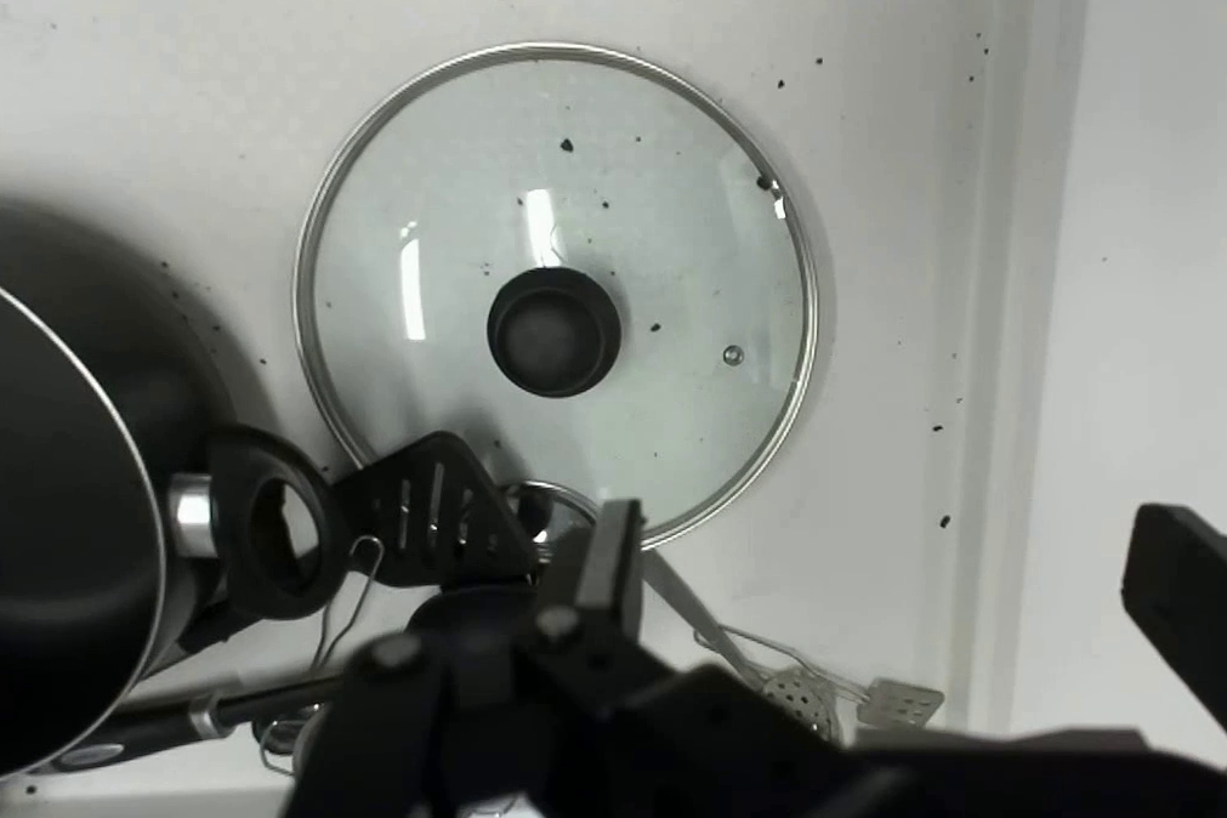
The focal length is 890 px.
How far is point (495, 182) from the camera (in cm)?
40.8
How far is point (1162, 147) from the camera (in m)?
0.419
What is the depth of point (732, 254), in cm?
42.1
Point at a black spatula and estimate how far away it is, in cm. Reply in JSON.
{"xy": [427, 517], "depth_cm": 42.4}
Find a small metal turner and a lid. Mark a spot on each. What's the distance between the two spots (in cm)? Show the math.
Small metal turner: pixel (902, 704), depth ≈ 50.0 cm
Lid: pixel (573, 251), depth ≈ 41.8 cm
Gap in the image plane ≈ 29.3 cm
Depth gap = 50.0 − 41.8 = 8.2 cm
Total distance = √(gap in the image plane² + depth gap²) = √(29.3² + 8.2²) = 30.4 cm
